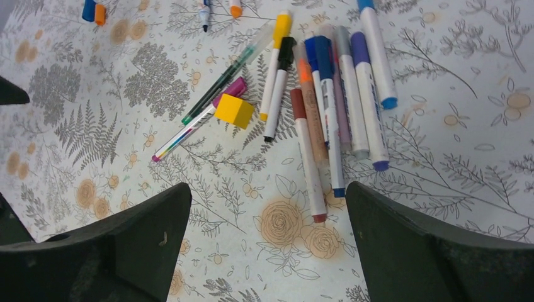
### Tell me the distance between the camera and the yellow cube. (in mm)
261 millimeters

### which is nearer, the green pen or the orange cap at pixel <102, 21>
the green pen

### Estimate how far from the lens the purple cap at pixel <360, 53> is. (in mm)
234 millimeters

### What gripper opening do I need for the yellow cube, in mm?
25 millimeters

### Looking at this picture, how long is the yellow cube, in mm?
35 millimeters

